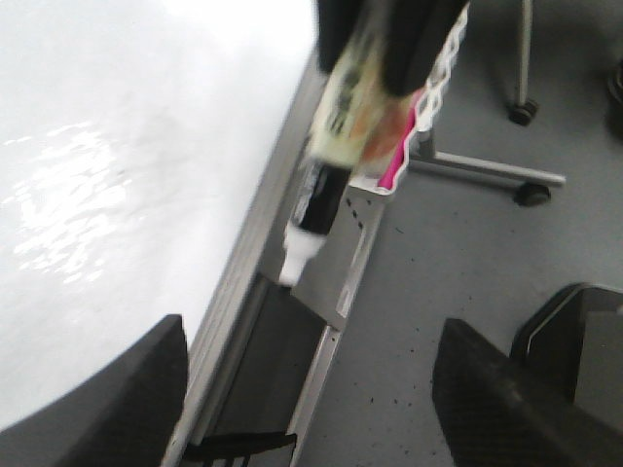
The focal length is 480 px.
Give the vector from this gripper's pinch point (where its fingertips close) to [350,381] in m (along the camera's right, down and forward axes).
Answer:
(0.085, 0.333, 0.934)

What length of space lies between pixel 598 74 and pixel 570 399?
0.79 meters

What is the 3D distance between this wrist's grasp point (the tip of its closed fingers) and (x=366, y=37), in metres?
0.09

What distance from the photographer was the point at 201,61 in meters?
0.28

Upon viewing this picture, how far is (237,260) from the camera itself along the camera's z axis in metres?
0.29

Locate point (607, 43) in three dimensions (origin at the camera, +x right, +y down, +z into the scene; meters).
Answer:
(0.728, -0.421, 1.192)

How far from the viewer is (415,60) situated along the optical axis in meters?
0.13

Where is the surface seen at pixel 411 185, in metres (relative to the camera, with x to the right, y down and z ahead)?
(0.245, -0.071, 1.186)

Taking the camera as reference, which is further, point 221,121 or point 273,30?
point 273,30

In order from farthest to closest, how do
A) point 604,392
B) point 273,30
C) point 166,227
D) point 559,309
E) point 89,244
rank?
point 559,309 → point 604,392 → point 273,30 → point 166,227 → point 89,244

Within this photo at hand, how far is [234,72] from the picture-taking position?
11.66 inches

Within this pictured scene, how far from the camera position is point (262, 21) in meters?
0.31

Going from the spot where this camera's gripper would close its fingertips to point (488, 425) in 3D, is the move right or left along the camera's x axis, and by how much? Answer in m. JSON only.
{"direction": "right", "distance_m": 0.032}

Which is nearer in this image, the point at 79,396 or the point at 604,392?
the point at 79,396

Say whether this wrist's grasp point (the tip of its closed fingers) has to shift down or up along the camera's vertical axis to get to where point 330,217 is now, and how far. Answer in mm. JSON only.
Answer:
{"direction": "up", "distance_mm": 32}

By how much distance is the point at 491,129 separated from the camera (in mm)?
1178

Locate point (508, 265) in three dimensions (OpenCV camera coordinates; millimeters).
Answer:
(431, 112, 1058)

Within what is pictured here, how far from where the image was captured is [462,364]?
0.10 m

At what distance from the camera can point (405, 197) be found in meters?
1.18

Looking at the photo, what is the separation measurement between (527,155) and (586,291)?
14.69 inches

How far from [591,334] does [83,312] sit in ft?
2.63

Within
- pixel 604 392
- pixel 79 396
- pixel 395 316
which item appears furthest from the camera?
pixel 395 316

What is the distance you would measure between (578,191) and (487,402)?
114.6cm

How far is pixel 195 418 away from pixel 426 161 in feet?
3.13

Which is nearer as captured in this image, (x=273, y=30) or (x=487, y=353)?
(x=487, y=353)

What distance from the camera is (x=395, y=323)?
107.2cm

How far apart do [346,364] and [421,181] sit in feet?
1.55
